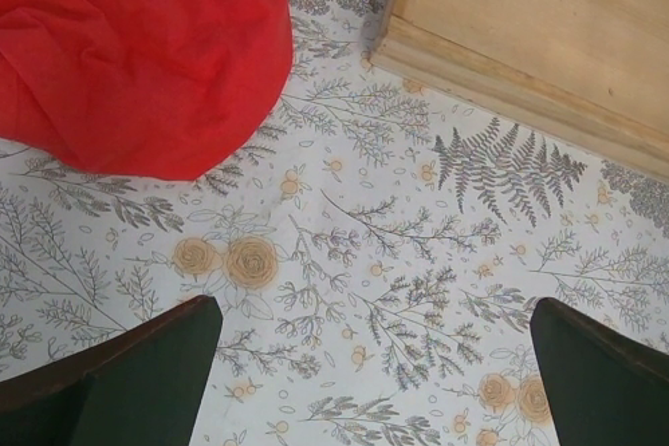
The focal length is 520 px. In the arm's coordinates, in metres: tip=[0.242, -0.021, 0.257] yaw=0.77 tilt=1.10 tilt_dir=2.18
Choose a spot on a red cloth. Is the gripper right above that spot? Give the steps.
Red cloth: at (122, 38)
Where the gripper would land: (276, 328)
Offset right in the picture ≈ -0.117 m
Offset up in the picture ≈ 0.196 m
Picture right, in the arm's axes = (cos(yaw), sin(yaw)) = (cos(0.77), sin(0.77)) = (0.718, 0.696)
Picture up, in the arm's axes = (-sin(yaw), cos(yaw)) = (-0.696, 0.718)
Move = offset right × picture right + offset up × picture up = -0.117 × (0.718, 0.696) + 0.196 × (-0.696, 0.718) = (-0.220, 0.059) m
Target = tip + move = (0.242, -0.021) + (-0.220, 0.059) = (0.022, 0.038) m
Length of the move = √((-0.220)² + 0.059²) = 0.228 m
Lined up (within 0.02 m)? 0.228 ≥ 0.02, so no
